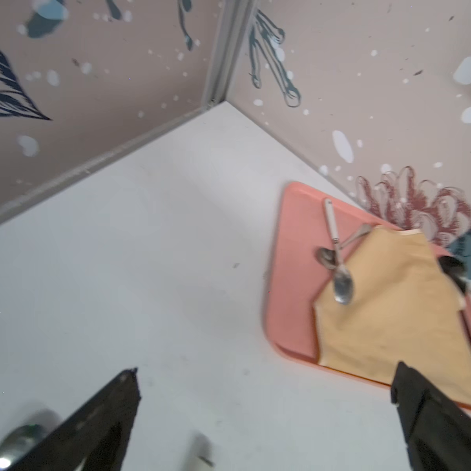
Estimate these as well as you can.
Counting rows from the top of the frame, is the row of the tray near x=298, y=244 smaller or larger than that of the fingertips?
smaller

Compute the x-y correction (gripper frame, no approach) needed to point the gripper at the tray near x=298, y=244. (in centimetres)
right by 4.3, down by 10.6

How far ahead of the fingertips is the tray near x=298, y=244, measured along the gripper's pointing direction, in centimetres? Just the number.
28.0

